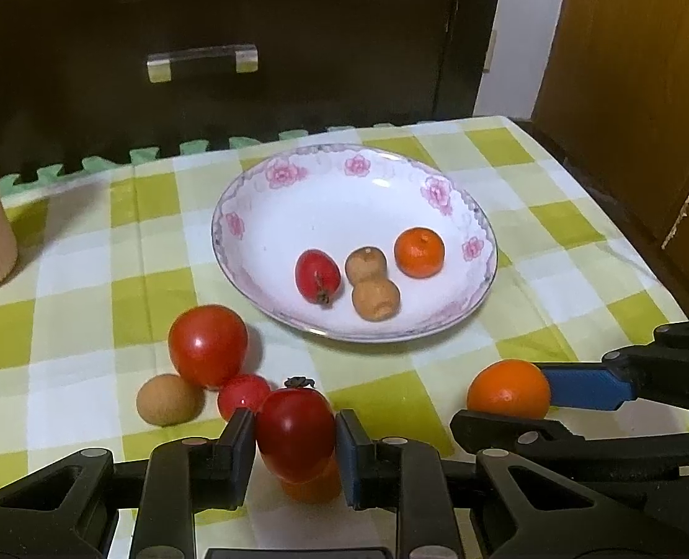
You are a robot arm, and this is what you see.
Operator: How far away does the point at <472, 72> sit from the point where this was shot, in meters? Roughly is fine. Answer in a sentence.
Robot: The camera is separated from the point at <472, 72> by 0.43 meters.
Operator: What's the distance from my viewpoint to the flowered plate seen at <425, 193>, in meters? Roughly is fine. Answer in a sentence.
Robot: The distance from the camera to the flowered plate seen at <425, 193> is 0.35 meters.
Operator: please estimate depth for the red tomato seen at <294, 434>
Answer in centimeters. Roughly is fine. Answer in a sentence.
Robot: The range from the camera to the red tomato seen at <294, 434> is 14 centimeters.
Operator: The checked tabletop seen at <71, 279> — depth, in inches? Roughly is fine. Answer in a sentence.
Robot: In camera coordinates, the checked tabletop seen at <71, 279> has a depth of 11 inches.
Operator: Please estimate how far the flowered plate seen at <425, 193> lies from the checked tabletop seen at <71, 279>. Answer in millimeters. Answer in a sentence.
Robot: The flowered plate seen at <425, 193> and the checked tabletop seen at <71, 279> are 263 millimeters apart.
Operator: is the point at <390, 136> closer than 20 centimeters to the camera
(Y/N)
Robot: N.
